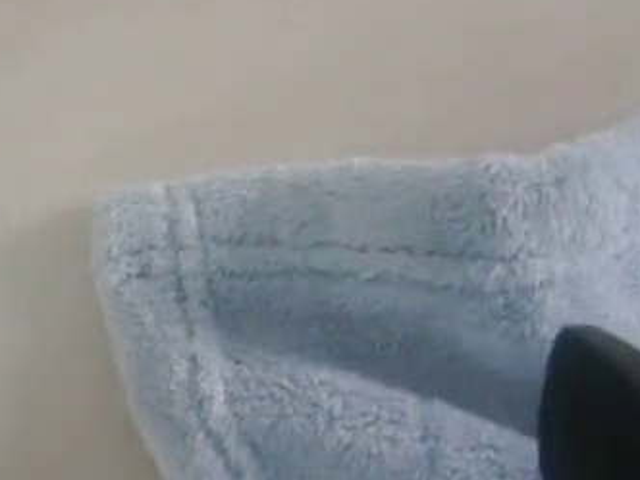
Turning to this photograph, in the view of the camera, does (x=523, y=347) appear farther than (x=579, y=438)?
Yes

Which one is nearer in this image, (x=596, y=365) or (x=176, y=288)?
(x=596, y=365)

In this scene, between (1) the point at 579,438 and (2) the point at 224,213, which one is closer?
(1) the point at 579,438

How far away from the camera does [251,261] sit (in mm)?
199

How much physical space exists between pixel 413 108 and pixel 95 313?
0.085 meters

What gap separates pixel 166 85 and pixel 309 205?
45mm

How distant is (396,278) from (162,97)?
68 millimetres

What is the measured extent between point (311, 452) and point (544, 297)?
5.6 centimetres

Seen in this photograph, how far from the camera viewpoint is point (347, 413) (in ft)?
0.629

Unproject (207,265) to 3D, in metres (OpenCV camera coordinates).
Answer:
(-0.024, 0.005, 0.199)

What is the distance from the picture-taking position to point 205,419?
0.629 ft

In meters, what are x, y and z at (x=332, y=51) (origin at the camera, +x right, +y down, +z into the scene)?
(0.003, -0.044, 0.220)

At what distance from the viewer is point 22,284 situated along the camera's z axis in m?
0.203

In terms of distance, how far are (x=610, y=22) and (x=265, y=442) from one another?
12.6 centimetres

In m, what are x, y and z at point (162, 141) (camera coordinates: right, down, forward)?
(-0.036, -0.022, 0.213)

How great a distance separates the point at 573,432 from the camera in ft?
0.384

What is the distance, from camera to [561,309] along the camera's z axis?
199mm

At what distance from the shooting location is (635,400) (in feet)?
0.336

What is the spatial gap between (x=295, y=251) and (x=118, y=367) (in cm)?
4.5

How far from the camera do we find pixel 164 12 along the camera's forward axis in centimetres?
21.9

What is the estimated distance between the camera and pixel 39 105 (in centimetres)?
21.2
